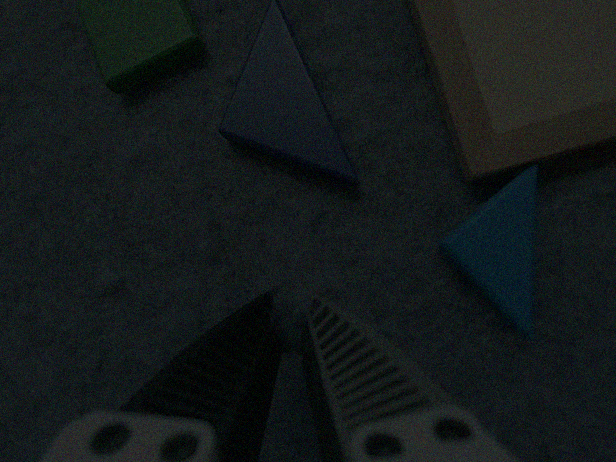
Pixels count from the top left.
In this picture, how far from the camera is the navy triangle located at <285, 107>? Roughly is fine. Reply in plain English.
Somewhere near 131 mm.
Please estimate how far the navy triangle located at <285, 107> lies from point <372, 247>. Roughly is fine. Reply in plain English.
Straight line: 50 mm.
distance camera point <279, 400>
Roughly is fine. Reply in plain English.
Point <279, 400> sits about 131 mm away.
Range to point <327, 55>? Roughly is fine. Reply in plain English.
The camera is 139 mm from point <327, 55>.
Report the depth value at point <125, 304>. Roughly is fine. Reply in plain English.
143 mm.
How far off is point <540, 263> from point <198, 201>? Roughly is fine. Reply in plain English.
Estimated: 105 mm.
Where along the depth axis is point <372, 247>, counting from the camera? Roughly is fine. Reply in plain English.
Its depth is about 131 mm.
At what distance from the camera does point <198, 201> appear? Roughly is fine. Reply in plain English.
About 142 mm.
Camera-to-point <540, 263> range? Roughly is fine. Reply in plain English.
I'd say 123 mm.
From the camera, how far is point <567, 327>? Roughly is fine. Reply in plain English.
Point <567, 327> sits about 121 mm away.
